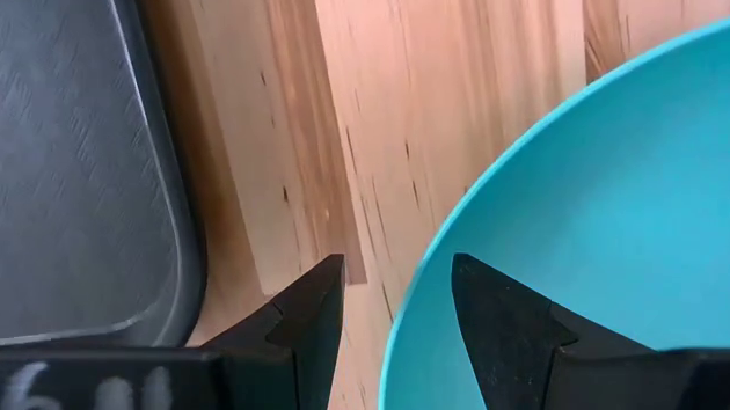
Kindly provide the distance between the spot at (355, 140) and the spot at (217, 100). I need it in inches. 2.1 inches.
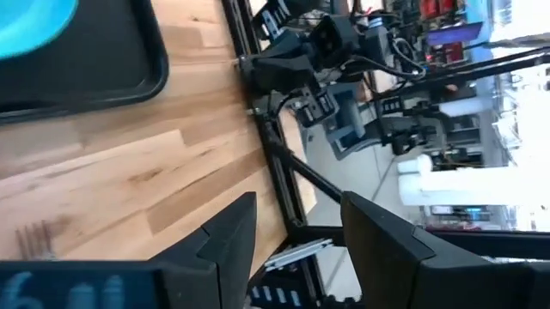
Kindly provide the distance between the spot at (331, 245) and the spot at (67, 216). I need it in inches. 19.5 inches.
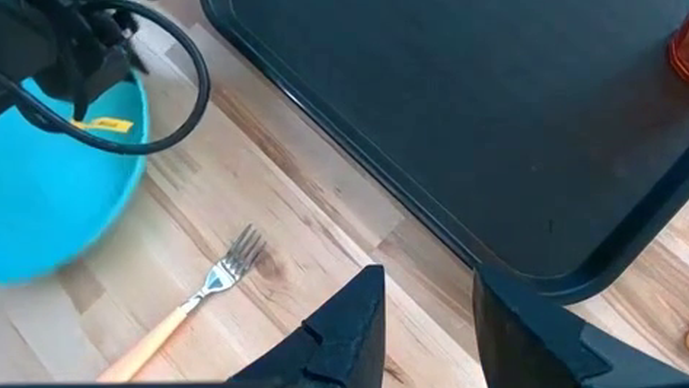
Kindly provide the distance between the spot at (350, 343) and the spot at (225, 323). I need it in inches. 14.3 inches.
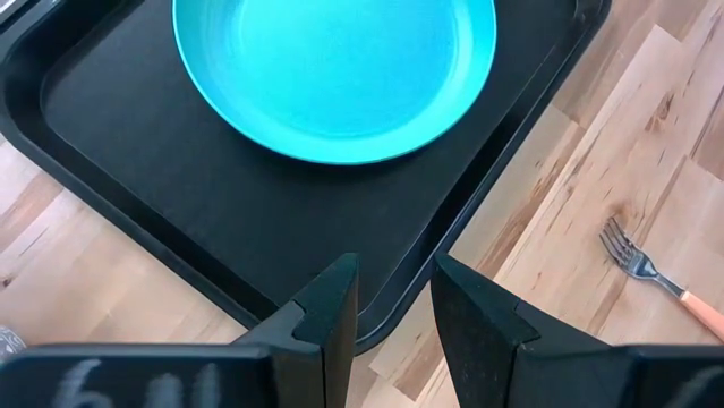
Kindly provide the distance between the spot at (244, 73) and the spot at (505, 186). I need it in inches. 9.4 inches.
